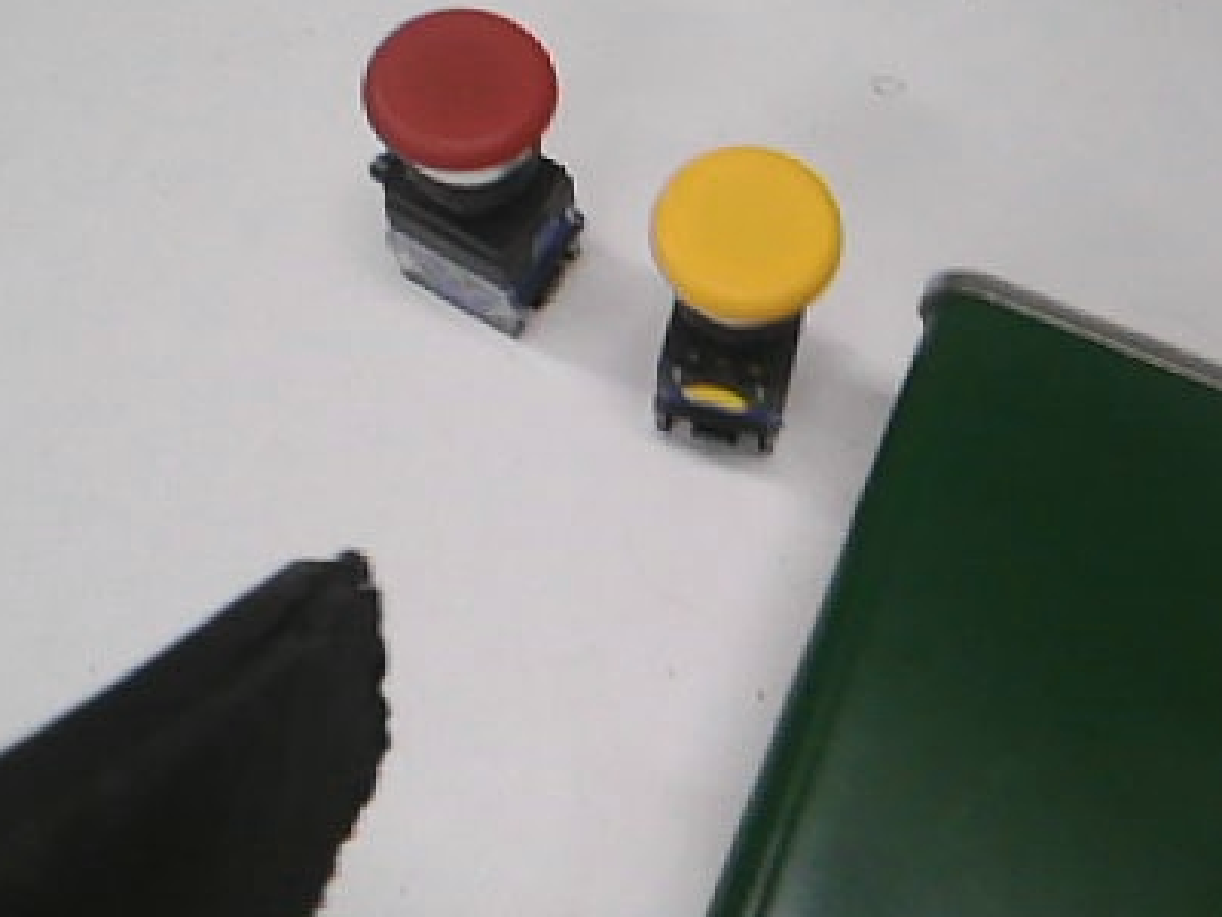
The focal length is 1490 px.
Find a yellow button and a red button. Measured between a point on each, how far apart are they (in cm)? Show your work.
Yellow button: pixel (743, 224), depth ≈ 29.5 cm
Red button: pixel (459, 90), depth ≈ 30.3 cm
Offset across the image ≈ 6.4 cm
Depth offset = 30.3 - 29.5 = 0.8 cm
Straight-line distance = sqrt(offset across the image^2 + depth offset^2) = sqrt(6.4^2 + 0.8^2) = 6.4 cm
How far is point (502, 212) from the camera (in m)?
0.328
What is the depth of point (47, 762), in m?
0.080
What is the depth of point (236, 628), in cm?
9.9
